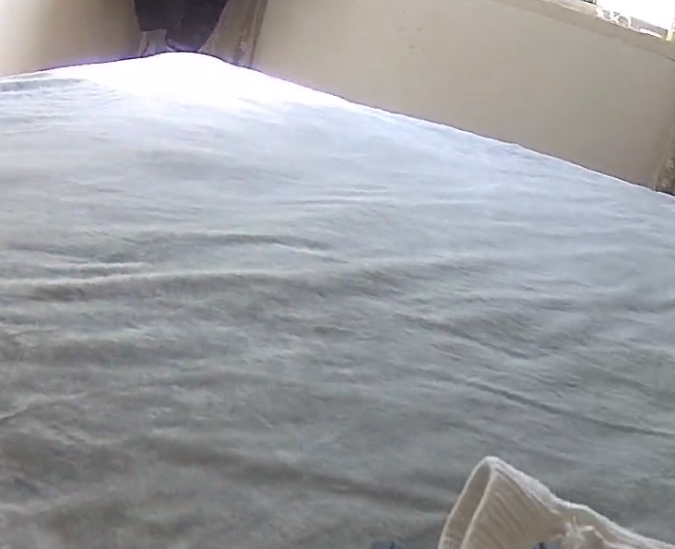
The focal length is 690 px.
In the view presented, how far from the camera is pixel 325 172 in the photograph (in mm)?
772

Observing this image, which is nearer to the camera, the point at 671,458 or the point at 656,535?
the point at 656,535

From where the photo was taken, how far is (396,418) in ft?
0.944

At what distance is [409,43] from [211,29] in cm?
73.2

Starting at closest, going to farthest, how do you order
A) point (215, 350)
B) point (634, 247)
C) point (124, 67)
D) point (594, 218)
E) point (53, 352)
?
point (53, 352), point (215, 350), point (634, 247), point (594, 218), point (124, 67)

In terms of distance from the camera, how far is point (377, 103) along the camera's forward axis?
2555mm

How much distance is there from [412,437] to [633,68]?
248.3 cm

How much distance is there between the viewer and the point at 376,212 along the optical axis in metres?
0.617

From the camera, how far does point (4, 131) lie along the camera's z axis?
26.55 inches

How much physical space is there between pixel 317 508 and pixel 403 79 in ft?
8.038

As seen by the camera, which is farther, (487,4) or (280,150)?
(487,4)

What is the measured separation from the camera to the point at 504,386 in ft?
1.132

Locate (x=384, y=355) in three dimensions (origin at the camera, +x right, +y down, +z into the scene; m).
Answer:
(0.024, 0.041, 0.350)

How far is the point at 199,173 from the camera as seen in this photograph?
644 mm

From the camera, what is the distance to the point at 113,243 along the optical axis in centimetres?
42.4

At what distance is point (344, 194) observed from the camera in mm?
673

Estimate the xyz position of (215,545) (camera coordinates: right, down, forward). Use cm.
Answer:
(-3.9, 7.9, 19.5)

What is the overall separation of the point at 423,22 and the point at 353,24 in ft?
0.852

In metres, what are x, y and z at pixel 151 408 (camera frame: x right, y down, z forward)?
(-0.074, 0.049, 0.260)

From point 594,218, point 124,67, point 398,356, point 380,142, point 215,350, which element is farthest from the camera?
point 124,67

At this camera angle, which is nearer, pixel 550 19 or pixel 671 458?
pixel 671 458

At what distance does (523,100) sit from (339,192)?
198.3 cm

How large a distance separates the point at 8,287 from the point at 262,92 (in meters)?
1.032
